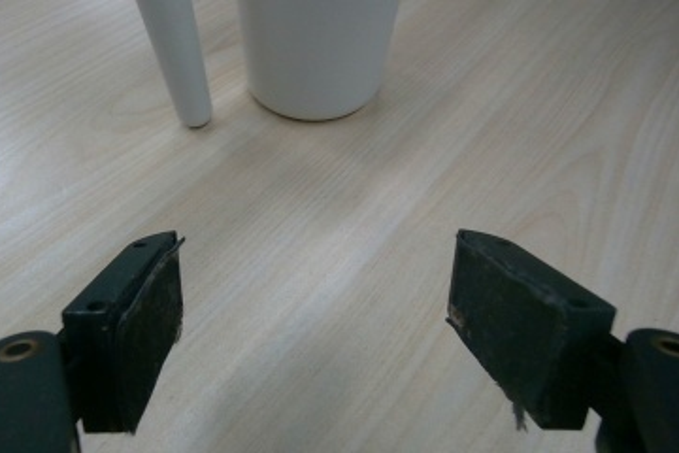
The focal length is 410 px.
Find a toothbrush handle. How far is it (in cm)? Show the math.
Pixel: (183, 83)
Edges: (160, 66), (201, 52)
Apparent size = √((201 - 160)² + (66 - 52)²) = 43 px
Real size ≈ 1.8 cm
Distance from the camera = focal length · real size / apparent size = 410 · 1.8 / 43 = 17.2 cm
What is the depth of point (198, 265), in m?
0.159
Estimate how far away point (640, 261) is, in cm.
15.5
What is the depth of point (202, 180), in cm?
18.4
